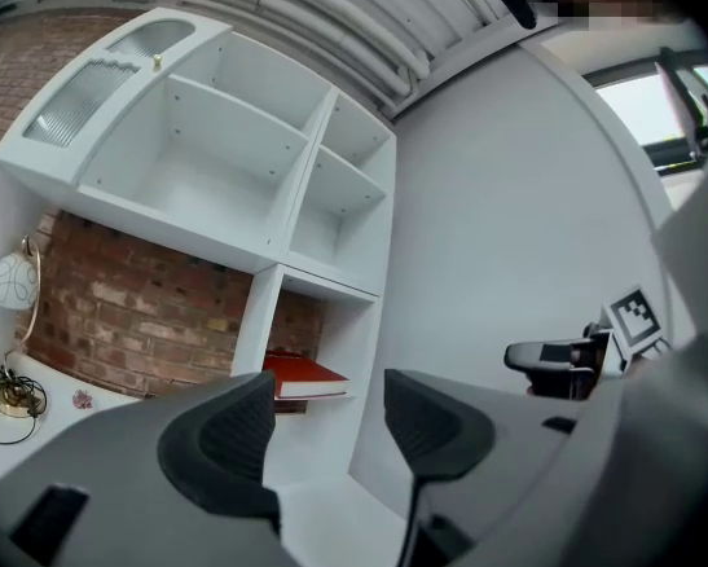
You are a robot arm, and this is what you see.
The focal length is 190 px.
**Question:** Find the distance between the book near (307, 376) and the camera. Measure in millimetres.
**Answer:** 392 mm

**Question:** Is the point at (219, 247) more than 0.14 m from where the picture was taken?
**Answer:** Yep

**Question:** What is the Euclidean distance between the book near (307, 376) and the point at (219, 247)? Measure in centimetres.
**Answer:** 32.0 cm

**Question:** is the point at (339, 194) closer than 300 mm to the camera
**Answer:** Nope

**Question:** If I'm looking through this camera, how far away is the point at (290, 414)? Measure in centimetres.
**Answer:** 56.6 cm

